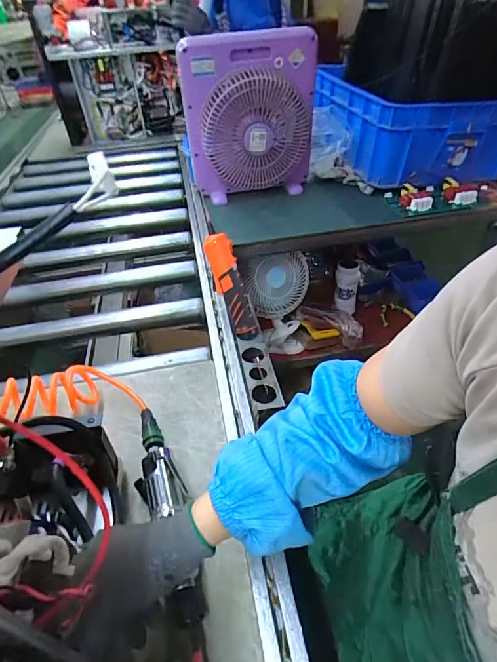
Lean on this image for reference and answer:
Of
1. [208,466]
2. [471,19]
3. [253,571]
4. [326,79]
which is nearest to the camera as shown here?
[253,571]

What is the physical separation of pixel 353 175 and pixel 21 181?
113.5 centimetres

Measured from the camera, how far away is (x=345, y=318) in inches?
45.06

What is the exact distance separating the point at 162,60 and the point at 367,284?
107.3 centimetres

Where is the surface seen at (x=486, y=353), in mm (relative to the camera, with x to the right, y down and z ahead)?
(138, 13, 224)

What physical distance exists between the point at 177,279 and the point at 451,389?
0.708 meters

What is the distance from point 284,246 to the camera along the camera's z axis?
904 millimetres

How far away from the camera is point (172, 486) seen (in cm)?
43.9

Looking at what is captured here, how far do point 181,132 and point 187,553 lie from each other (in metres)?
1.525

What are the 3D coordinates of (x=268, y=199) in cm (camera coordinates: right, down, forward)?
(5.2, -33.9, 99.4)

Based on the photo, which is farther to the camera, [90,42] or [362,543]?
[90,42]

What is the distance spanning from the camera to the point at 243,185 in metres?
0.990

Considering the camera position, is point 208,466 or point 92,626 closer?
point 92,626

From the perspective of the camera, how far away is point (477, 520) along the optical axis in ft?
0.777

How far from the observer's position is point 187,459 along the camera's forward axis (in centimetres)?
50.5

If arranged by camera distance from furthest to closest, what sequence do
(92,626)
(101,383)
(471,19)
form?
(471,19) > (101,383) > (92,626)

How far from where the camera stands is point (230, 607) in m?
0.387

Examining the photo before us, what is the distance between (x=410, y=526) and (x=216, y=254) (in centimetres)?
48.8

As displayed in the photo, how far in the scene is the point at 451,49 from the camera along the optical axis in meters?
0.836

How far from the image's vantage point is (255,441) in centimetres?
36.5

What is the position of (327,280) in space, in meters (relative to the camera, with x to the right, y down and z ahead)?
(0.276, -0.175, 1.345)

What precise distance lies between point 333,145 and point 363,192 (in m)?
0.207

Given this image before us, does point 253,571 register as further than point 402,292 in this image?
No
